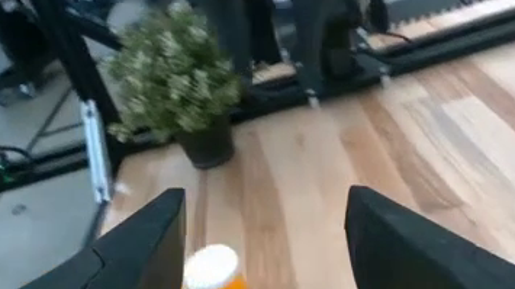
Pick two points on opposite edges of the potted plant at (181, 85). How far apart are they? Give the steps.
Physical size ≈ 14.5 cm
Edge pixels: (119, 85), (240, 85)
Size in the image = 240 - 119 = 121 px
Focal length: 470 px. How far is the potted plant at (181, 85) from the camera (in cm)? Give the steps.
Distance = focal length × physical size / size in the image = 470 × 14.5 / 121 = 56.3 cm
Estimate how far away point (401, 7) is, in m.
3.023
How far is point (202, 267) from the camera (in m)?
0.386
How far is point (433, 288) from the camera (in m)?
0.068
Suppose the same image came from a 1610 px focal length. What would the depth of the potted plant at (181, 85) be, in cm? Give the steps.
Distance = focal length × physical size / size in the image = 1610 × 14.5 / 121 = 192.9 cm
